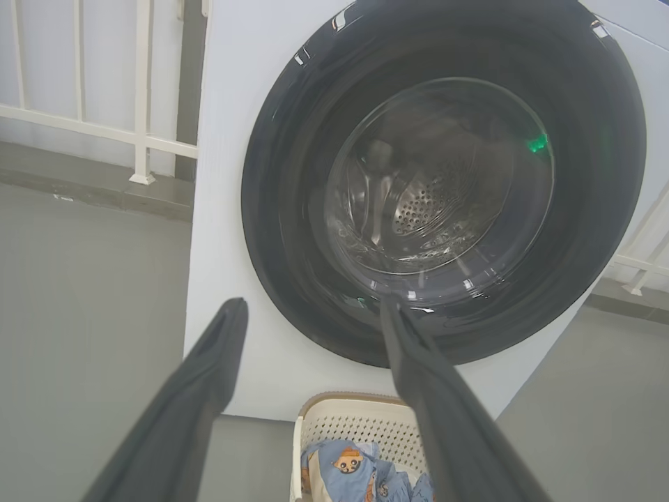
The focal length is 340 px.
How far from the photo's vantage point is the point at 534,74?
369 mm

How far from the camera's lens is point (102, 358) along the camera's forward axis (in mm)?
642

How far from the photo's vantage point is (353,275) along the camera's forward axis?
498 mm

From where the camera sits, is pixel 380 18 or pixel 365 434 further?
pixel 365 434

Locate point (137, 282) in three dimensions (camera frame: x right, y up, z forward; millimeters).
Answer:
(-514, -82, 873)

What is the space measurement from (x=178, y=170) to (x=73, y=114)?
0.37m

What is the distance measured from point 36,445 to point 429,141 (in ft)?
2.35

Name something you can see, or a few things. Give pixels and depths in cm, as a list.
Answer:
- door (296, 230): 42.2 cm
- basket (338, 429): 56.9 cm
- white railing (84, 127): 115.2 cm

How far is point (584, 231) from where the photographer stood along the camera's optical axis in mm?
446

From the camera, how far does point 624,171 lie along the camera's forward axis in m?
0.41

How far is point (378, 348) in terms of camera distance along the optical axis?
0.50 metres

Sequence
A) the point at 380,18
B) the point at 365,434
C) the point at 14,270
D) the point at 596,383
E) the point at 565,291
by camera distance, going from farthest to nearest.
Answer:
1. the point at 596,383
2. the point at 14,270
3. the point at 365,434
4. the point at 565,291
5. the point at 380,18

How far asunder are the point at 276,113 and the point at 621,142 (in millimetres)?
386

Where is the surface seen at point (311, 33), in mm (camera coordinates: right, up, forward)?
(-23, 217, 350)

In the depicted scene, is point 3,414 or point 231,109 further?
point 3,414

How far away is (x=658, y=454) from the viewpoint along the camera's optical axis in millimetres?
810

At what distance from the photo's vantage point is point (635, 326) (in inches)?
57.40

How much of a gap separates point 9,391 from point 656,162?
3.385ft
